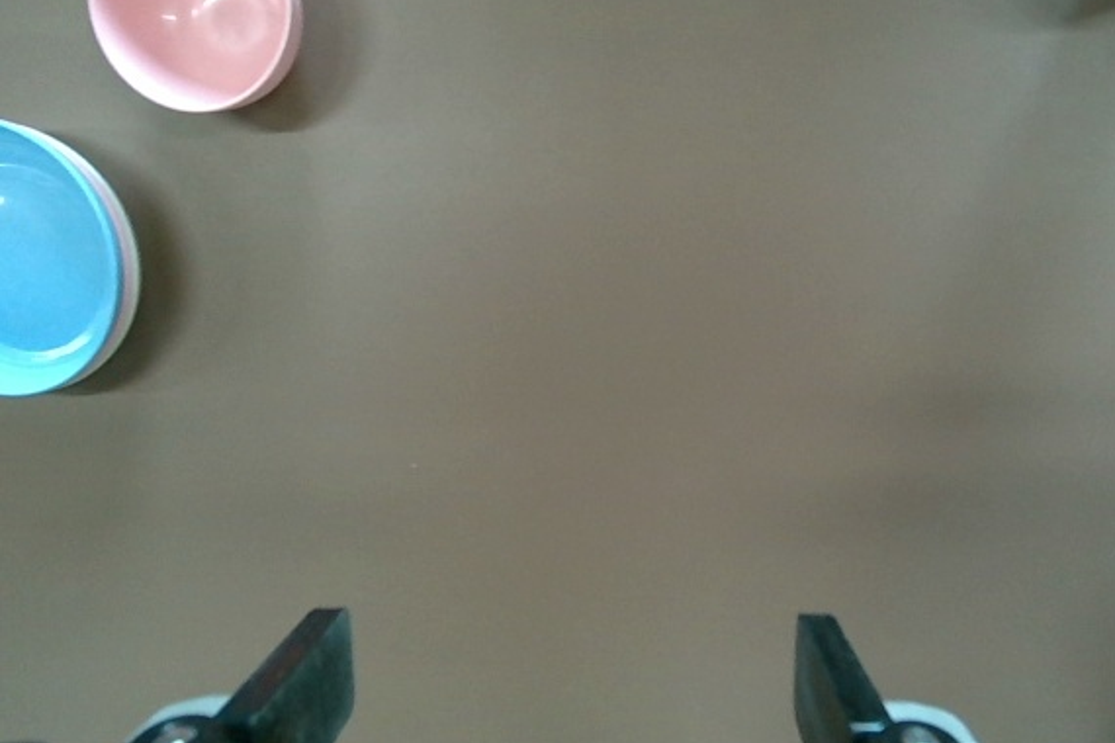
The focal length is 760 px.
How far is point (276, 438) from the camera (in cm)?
59.1
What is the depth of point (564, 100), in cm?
53.3
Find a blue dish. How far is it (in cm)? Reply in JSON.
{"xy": [44, 255], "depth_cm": 56.2}
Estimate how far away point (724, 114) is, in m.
0.528
